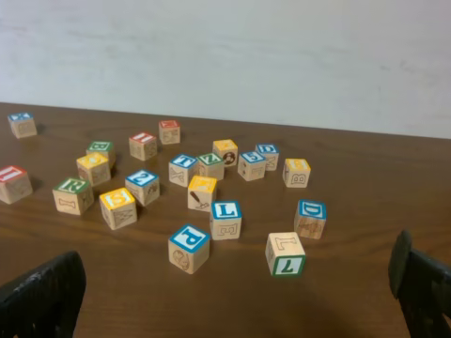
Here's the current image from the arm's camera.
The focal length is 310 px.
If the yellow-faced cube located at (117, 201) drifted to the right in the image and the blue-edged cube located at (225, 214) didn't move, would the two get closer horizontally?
yes
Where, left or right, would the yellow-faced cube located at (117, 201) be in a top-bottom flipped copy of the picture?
left
